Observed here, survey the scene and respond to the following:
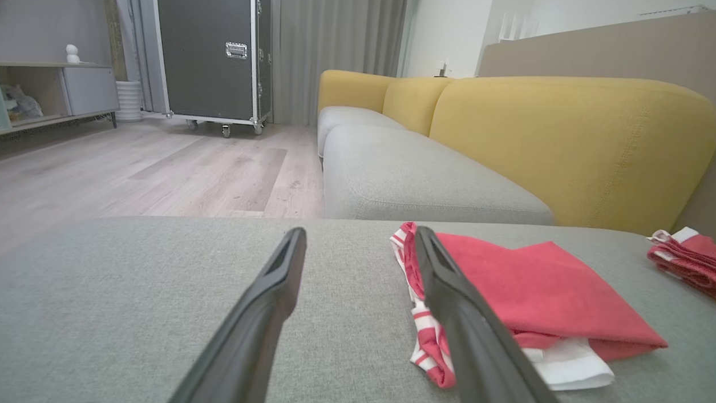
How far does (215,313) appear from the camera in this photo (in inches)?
8.60

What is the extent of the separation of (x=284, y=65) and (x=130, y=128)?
1750 millimetres

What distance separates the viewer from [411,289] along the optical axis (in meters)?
0.26

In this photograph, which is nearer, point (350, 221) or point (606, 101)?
point (350, 221)

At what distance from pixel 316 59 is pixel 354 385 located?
368.0 centimetres

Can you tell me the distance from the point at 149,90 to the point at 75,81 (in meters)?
1.40

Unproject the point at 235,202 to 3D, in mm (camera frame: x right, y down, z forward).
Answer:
(-564, 7, 1280)

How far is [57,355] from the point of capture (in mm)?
170

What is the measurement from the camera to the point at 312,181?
1.68 m

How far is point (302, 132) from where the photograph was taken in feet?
10.12

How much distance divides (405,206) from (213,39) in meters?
2.32

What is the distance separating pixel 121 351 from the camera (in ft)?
0.59

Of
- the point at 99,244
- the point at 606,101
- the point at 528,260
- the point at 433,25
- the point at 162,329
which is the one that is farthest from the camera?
the point at 433,25

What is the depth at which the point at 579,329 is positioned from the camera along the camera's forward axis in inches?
7.85

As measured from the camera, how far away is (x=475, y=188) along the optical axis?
70.7 centimetres

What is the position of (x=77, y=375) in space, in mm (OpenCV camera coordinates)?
(-177, 110, 160)

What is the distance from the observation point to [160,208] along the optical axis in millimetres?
1136

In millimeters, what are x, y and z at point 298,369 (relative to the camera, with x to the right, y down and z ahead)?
(-40, 113, 182)

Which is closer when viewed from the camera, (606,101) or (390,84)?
(606,101)

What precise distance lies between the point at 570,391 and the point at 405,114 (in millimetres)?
2018

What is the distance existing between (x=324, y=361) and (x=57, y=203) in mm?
1494

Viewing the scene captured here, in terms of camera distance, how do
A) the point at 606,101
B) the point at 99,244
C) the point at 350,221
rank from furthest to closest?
the point at 606,101 → the point at 350,221 → the point at 99,244

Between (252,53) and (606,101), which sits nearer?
(606,101)
